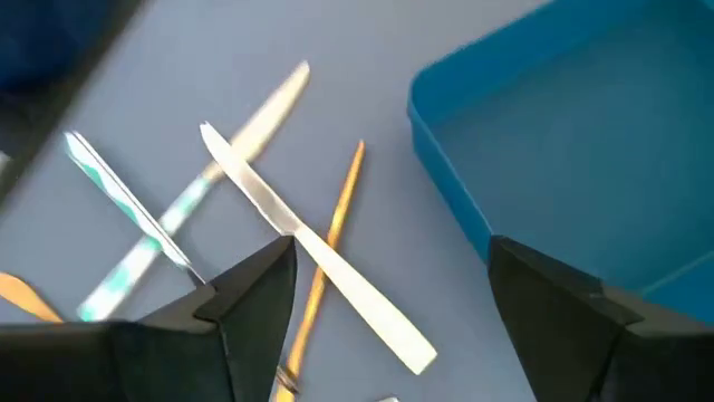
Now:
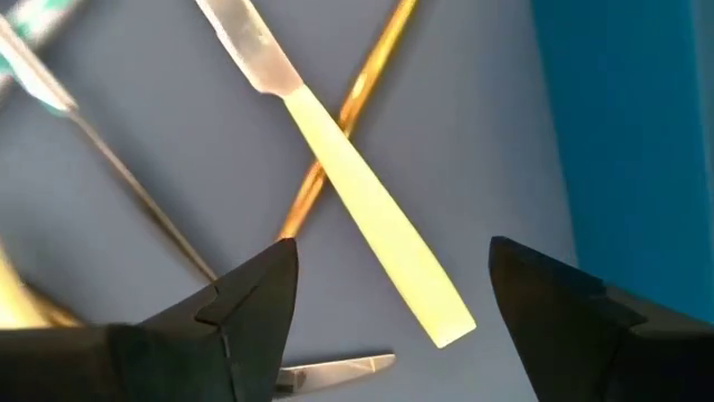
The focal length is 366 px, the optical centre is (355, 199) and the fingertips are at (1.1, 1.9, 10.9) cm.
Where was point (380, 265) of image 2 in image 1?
[369, 326]
